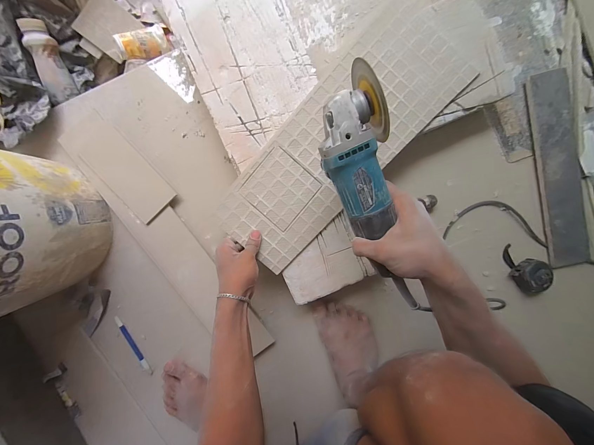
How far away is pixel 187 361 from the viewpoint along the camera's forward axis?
572 millimetres

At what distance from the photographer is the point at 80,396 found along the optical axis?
577 mm

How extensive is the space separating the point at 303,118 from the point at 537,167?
1.578 ft

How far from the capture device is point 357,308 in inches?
22.42

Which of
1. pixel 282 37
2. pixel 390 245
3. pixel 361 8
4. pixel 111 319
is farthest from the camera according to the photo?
pixel 111 319

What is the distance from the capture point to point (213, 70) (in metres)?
0.457

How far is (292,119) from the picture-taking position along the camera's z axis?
1.510 ft

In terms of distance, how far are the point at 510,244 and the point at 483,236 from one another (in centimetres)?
6.1

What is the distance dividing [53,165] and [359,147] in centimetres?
54.5

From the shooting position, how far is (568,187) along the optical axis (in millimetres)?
530

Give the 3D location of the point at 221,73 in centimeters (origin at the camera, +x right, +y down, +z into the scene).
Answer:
(-13.1, -26.0, 45.7)

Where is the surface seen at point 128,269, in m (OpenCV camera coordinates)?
(-0.357, 0.098, 0.554)

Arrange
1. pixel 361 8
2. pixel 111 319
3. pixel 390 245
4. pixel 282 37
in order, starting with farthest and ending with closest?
pixel 111 319 > pixel 361 8 > pixel 282 37 > pixel 390 245

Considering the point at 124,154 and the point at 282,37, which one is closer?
the point at 282,37

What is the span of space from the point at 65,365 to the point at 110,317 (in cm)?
14.9

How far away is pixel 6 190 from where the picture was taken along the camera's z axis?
356 mm

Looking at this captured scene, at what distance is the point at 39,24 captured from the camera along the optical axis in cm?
49.8

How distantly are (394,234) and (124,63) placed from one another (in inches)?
25.71

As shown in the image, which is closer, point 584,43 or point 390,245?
point 390,245

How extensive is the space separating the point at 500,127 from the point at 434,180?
16.1 cm

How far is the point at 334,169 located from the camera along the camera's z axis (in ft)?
1.048

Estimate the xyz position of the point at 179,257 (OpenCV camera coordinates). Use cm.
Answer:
(-24.1, 7.1, 53.9)

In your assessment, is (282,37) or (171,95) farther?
(171,95)
